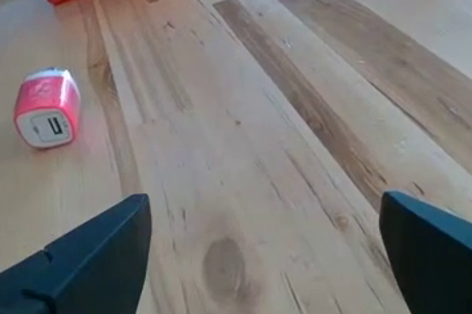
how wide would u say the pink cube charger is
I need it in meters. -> 0.032m
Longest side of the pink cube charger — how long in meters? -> 0.046m
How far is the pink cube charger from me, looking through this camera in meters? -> 0.226m
